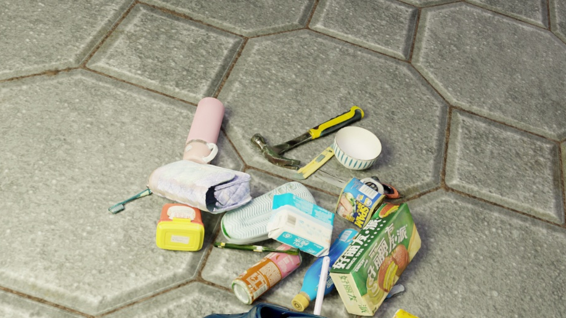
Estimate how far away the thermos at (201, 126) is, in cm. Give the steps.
Edges: (213, 97), (197, 162)
True span parallel to the image plane ≈ 15.4 cm
Apparent span = sqrt((213 - 197)^2 + (162 - 97)^2) = 67 px
Focal length ≈ 570 px
Distance = focal length * true span / apparent span = 570 * 15.4 / 67 = 131.0 cm
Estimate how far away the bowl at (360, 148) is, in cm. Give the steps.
Edges: (332, 147), (381, 147)
True span parallel to the image plane ≈ 12.0 cm
Apparent span = 381 - 332 = 49 px
Distance = focal length * true span / apparent span = 570 * 12.0 / 49 = 139.6 cm
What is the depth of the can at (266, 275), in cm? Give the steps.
Edges: (239, 300), (299, 254)
True span parallel to the image plane ≈ 14.9 cm
Apparent span = sqrt((299 - 239)^2 + (300 - 254)^2) = 76 px
Distance = focal length * true span / apparent span = 570 * 14.9 / 76 = 111.8 cm
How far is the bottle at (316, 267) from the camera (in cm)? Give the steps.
Edges: (343, 230), (303, 311)
True span parallel to the image plane ≈ 18.4 cm
Apparent span = sqrt((343 - 303)^2 + (311 - 230)^2) = 90 px
Distance = focal length * true span / apparent span = 570 * 18.4 / 90 = 116.5 cm
